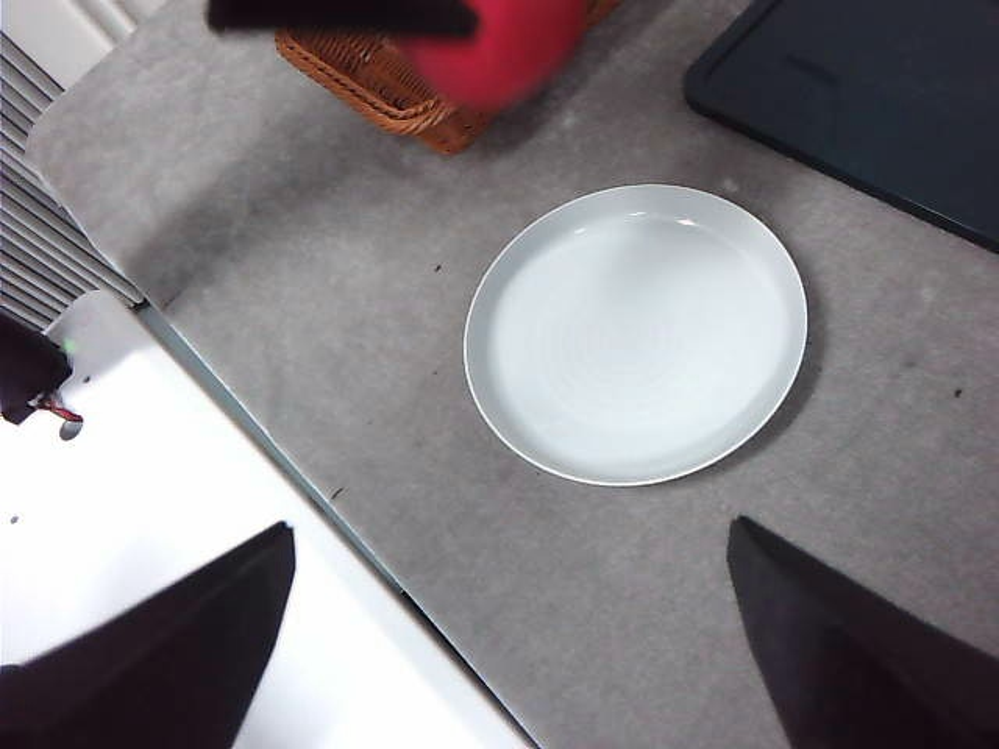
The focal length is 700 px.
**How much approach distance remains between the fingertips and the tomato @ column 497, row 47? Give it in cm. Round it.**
To be level with the tomato @ column 497, row 47, the gripper must still advance 15 cm.

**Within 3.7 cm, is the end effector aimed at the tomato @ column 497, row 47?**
No.

